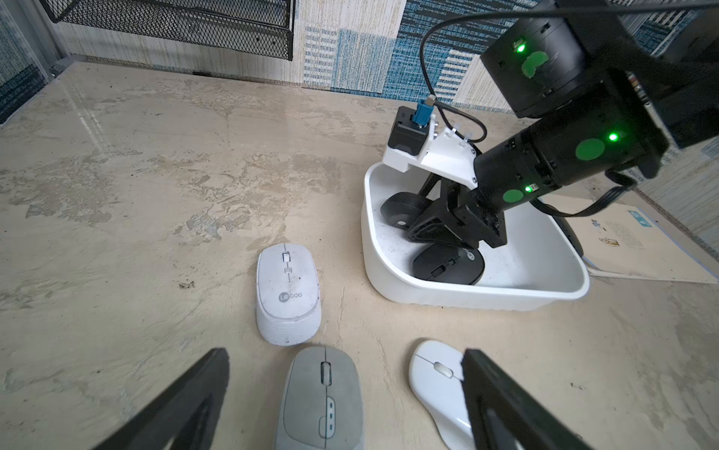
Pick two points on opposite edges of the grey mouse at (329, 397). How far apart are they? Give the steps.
True size ≈ 5.7 cm
Endpoints: (282, 397), (362, 397)
Size in pixels = 362 - 282 = 80 px
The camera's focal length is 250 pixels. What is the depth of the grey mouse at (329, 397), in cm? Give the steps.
Depth = focal length × true size / size in pixels = 250 × 5.7 / 80 = 17.8 cm
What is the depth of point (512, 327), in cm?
27.6
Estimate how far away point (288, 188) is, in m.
0.34
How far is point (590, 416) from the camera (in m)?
0.23
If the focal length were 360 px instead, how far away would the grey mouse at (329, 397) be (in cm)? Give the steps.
Depth = focal length × true size / size in pixels = 360 × 5.7 / 80 = 25.6 cm
